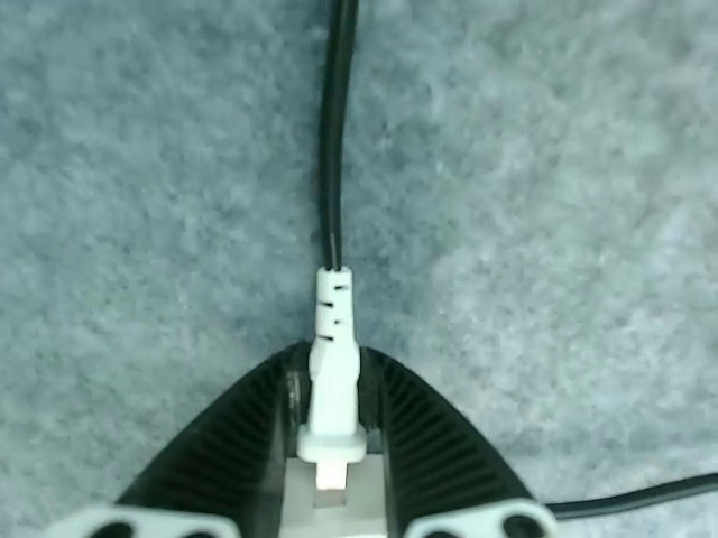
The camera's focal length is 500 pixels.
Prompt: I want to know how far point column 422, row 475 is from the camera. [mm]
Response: 88mm

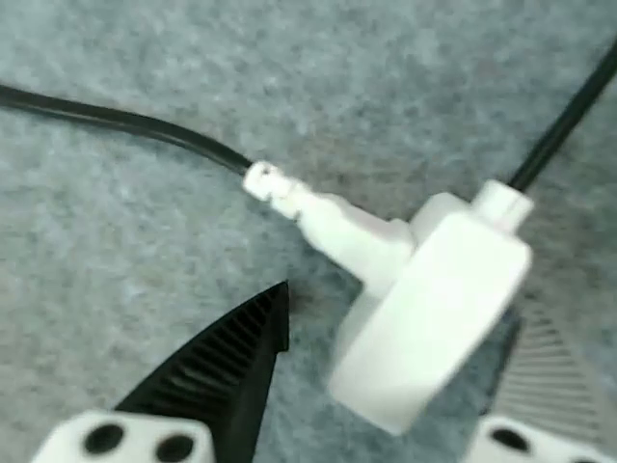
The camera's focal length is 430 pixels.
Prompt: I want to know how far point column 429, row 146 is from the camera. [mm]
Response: 100mm

